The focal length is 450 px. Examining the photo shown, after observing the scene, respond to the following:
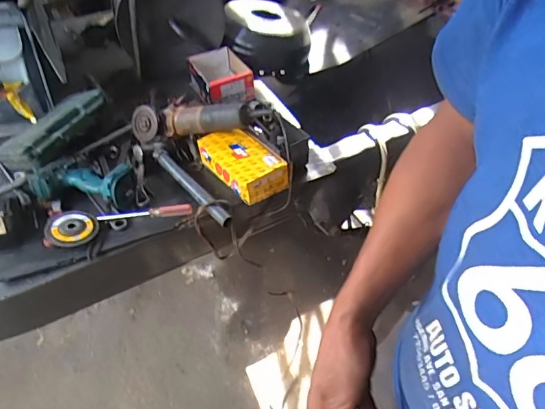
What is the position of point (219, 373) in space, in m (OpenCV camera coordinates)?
(-0.158, 0.505, 1.352)

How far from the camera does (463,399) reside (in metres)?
0.322

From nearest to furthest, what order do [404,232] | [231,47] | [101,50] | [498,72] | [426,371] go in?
[498,72]
[426,371]
[404,232]
[231,47]
[101,50]

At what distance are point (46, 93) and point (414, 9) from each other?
3.486ft

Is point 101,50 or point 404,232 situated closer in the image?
point 404,232

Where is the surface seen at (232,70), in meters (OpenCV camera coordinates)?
(-0.107, -0.360, 1.220)

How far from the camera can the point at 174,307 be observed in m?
1.498

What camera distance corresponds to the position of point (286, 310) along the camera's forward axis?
1.476 metres

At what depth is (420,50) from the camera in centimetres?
153.1

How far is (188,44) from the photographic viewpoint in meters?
1.231

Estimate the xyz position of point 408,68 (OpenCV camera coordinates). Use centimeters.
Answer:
(46.3, -46.5, 156.0)

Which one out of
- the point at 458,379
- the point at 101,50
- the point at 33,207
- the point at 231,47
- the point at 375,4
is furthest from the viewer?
the point at 375,4

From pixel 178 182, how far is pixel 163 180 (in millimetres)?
35

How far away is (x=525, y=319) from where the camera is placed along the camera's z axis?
0.262m

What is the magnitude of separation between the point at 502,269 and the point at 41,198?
88.8cm

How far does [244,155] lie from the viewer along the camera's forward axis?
92.3 cm

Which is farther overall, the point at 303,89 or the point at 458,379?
the point at 303,89

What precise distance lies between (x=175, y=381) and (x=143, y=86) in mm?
861

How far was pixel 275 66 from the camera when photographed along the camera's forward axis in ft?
4.233

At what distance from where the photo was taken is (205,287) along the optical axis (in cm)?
153.5

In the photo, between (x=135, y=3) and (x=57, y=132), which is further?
(x=135, y=3)

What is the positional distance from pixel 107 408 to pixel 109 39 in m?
1.093

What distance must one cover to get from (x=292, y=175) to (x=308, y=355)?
2.176 feet
